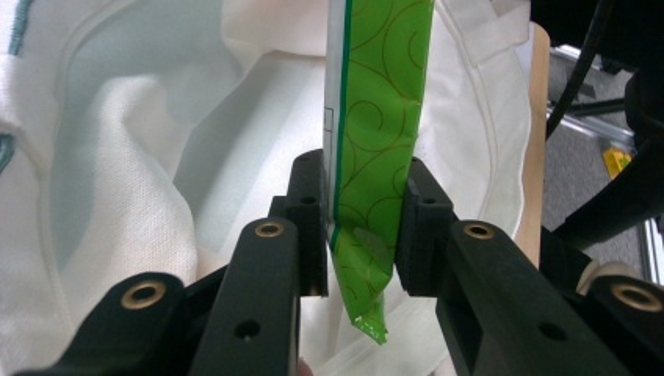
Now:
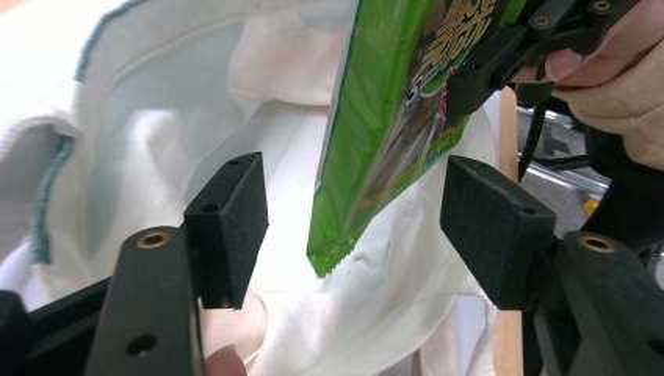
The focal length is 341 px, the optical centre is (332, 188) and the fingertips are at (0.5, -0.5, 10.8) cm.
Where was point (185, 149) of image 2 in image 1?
[175, 116]
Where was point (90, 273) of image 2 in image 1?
[61, 288]
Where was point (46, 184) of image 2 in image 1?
out of view
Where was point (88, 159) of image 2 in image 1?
[41, 153]
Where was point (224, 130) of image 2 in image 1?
[221, 88]
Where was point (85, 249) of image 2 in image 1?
[52, 259]
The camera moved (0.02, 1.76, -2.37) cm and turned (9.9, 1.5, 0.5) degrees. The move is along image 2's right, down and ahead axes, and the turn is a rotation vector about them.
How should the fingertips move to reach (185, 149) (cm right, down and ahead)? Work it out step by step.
In image 1: (175, 116)
Lens distortion: small
Without the rotation = (175, 116) rotated by (-9.9, -1.5, -0.5) degrees = (167, 177)
Shift in y = 177 − 149 = 28 px
Pixels from centre = 177 − 188 = -11 px
Depth = (focal length × move down − pixels from centre × move ahead) / shift = (341 × 1.76 − (-11) × (-2.37)) / 28 = (600.16 − 26.07) / 28 = 574.09 / 28 = 20.5 cm
Right of the camera = (x − centre x) × depth / focal length = (185 − 332) × 20.5 / 341 = -8.8 cm
Down from the camera = (y − centre y) × depth / focal length = (149 − 188) × 20.5 / 341 = -2.3 cm
From the fingertips = (right, down, depth) − fingertips = (-8.8, -2.3, 20.5) − (0.5, -0.5, 10.8) = (-9.3, -1.8, 9.7) cm
If I closed now, would that point be between the fingertips? no
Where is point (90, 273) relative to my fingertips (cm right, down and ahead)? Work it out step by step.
In image 1: (61, 288)
Lens distortion: small
Without the rotation = (61, 288) rotated by (-9.9, -1.5, -0.5) degrees = (27, 362)
Shift in y = 362 − 273 = 89 px
Pixels from centre = 362 − 188 = 174 px
Depth = (focal length × move down − pixels from centre × move ahead) / shift = (341 × 1.76 − 174 × (-2.37)) / 89 = (600.16 − (-412.38)) / 89 = 1012.54 / 89 = 11.4 cm
Right of the camera = (x − centre x) × depth / focal length = (90 − 332) × 11.4 / 341 = -8.1 cm
Down from the camera = (y − centre y) × depth / focal length = (273 − 188) × 11.4 / 341 = 2.8 cm
From the fingertips = (right, down, depth) − fingertips = (-8.1, 2.8, 11.4) − (0.5, -0.5, 10.8) = (-8.6, 3.3, 0.6) cm
If I closed now, would that point be between the fingertips? no
